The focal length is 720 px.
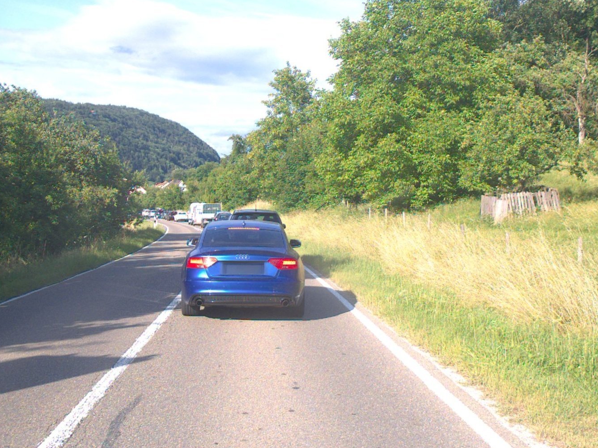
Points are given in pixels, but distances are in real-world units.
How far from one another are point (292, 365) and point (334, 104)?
28.9 metres

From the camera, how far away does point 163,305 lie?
1176cm

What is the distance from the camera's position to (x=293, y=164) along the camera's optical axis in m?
61.3

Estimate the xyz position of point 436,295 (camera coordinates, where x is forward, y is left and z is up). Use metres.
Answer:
(11.48, -2.15, -1.07)

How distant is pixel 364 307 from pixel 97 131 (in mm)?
26331

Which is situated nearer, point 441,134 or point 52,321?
point 52,321

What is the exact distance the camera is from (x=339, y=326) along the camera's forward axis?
984 centimetres

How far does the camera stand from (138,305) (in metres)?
11.6

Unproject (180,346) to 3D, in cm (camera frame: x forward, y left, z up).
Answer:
(817, 135, -133)

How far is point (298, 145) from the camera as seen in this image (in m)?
62.9

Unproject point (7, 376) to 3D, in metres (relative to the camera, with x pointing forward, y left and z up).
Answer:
(6.51, 2.66, -1.33)

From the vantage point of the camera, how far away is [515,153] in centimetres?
2586

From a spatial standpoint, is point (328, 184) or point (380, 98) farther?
point (328, 184)

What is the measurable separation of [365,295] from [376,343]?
4655mm

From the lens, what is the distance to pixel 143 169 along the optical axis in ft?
143

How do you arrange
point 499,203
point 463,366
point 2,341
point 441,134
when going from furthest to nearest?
point 441,134, point 499,203, point 2,341, point 463,366

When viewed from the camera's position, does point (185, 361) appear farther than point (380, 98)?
No

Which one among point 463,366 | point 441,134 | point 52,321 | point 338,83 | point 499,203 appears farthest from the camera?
point 338,83

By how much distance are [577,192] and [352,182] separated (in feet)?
44.3

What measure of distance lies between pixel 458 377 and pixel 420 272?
30.0ft

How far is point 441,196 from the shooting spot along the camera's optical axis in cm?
3869

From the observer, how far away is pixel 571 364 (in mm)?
6913

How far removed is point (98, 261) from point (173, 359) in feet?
46.6
